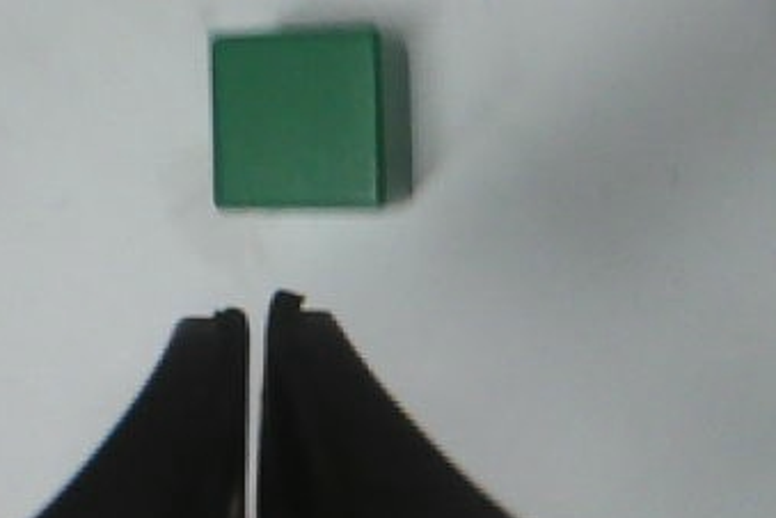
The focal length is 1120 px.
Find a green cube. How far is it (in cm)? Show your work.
Position in the image: (314, 134)
Opposite edges: (309, 29), (313, 208)
Apparent size = √((313 − 309)² + (208 − 29)²) = 179 px
Actual size ≈ 4.9 cm
Depth = focal length × actual size ÷ apparent size = 1120 × 4.9 ÷ 179 = 30.7 cm
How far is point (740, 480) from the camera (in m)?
0.311
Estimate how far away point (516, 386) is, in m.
0.332
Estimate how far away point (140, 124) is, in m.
0.373
